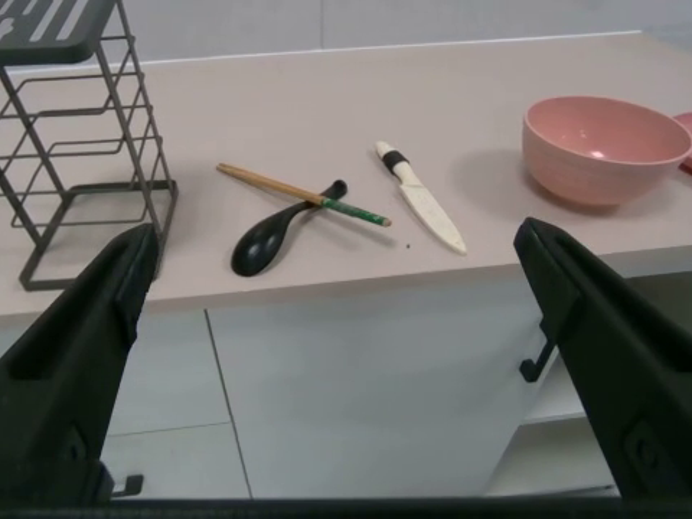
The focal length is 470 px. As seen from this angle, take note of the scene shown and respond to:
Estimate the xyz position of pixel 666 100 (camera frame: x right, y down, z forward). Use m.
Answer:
(0.467, -0.233, 0.733)

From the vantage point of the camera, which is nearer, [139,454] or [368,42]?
[139,454]

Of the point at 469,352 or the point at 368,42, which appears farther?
the point at 368,42

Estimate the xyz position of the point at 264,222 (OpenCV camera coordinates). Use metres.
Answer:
(-0.075, -0.033, 0.430)

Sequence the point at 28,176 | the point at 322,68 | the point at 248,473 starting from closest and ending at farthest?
the point at 28,176, the point at 248,473, the point at 322,68

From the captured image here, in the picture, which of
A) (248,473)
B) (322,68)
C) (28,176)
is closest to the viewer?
(28,176)

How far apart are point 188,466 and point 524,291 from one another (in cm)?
48.1

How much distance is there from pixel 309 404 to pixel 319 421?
0.046 m

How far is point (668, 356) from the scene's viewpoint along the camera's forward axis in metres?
0.089

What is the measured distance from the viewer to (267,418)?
22.27 inches

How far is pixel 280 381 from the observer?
1.695ft

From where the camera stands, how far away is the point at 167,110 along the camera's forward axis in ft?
2.221

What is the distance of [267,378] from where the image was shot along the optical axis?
20.01 inches

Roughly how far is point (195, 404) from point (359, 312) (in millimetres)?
225

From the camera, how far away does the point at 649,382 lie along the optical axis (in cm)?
8.3

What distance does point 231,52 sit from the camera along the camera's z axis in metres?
0.849

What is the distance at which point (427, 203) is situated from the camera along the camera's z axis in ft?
1.614

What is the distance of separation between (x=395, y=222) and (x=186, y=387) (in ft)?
0.924

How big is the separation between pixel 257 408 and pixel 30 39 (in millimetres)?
420

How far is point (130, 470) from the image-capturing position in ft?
1.995

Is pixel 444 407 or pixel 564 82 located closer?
pixel 444 407

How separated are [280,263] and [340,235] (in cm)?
6.8

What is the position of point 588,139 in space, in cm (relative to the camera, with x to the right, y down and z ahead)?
(27.1, -13.5, 55.6)
